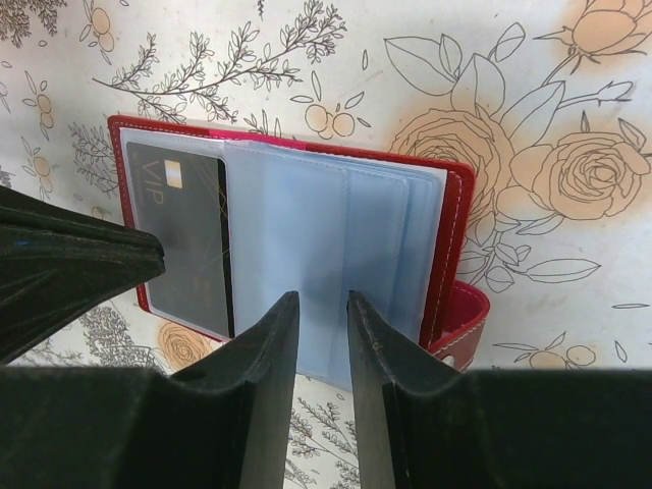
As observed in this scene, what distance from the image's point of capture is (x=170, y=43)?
0.509ft

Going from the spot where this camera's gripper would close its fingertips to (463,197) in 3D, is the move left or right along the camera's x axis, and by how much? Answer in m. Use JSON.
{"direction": "right", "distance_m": 0.045}

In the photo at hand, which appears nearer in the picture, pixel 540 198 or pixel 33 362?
pixel 540 198

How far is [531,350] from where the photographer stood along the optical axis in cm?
14.1

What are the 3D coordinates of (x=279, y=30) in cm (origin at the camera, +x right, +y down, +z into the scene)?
(-1.6, -7.5, 13.6)

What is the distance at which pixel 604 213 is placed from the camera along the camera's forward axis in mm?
116

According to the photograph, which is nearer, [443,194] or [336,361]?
[443,194]

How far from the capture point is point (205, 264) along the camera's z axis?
17.8cm

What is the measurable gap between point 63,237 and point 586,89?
168 millimetres

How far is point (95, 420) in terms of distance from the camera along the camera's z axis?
0.03 meters

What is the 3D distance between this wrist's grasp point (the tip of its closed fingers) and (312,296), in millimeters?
13

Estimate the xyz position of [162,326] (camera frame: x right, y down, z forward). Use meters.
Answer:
(-0.093, 0.044, 0.225)

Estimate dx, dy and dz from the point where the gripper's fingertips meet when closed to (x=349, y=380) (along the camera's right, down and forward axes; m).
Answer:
(0.012, 0.038, 0.025)

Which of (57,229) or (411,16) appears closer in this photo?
(411,16)

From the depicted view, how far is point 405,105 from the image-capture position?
12.8 centimetres

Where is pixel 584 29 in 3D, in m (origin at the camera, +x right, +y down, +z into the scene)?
(0.067, -0.057, 0.103)

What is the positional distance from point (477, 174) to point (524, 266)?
3.4 centimetres

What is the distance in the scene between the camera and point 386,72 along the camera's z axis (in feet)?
0.42

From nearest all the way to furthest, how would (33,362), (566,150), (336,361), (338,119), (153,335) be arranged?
(566,150)
(338,119)
(336,361)
(153,335)
(33,362)

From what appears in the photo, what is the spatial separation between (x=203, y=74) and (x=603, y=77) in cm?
13.3

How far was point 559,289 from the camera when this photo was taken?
13.0 centimetres

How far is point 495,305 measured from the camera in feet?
0.46

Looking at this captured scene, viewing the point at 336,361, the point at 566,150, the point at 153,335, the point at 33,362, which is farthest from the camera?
the point at 33,362

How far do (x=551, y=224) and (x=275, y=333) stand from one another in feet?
0.30

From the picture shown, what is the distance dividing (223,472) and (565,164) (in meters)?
0.12

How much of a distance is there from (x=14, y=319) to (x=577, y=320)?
0.646ft

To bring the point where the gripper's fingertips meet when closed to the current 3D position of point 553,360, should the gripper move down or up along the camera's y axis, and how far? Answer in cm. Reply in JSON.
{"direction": "down", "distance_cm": 1.9}
